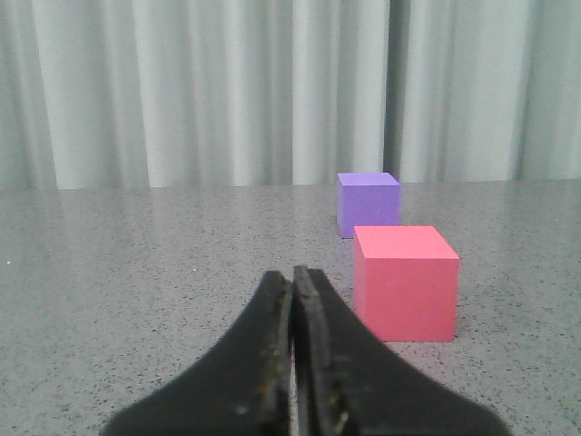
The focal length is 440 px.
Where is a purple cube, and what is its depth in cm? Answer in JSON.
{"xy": [368, 195], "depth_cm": 47.2}
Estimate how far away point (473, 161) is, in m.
0.74
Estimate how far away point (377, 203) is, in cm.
47.5
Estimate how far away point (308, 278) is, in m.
0.11
